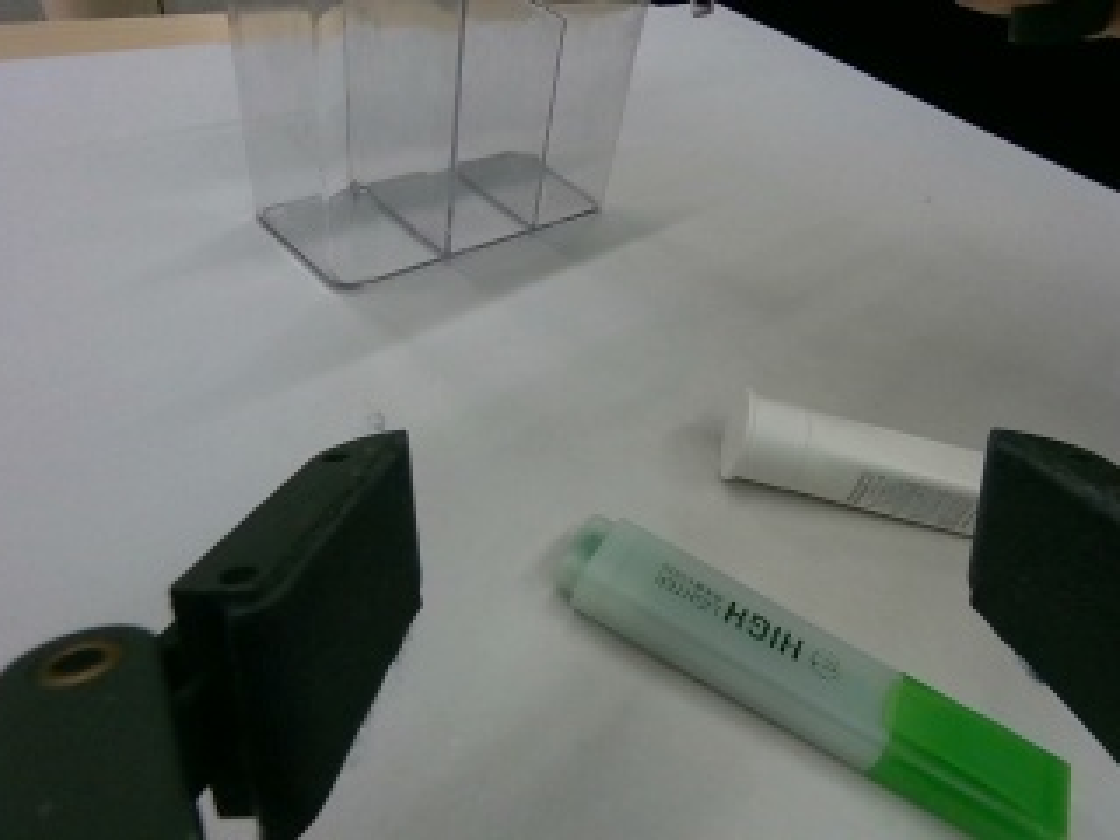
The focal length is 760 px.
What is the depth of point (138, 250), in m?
0.244
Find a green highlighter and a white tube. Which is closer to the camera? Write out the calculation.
Green highlighter: pixel (869, 715), depth ≈ 16.2 cm
White tube: pixel (880, 470), depth ≈ 21.2 cm
Compare the depths: 16.2 < 21.2
Closer to the camera: green highlighter
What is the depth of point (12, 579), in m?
0.157
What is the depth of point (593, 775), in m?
0.154
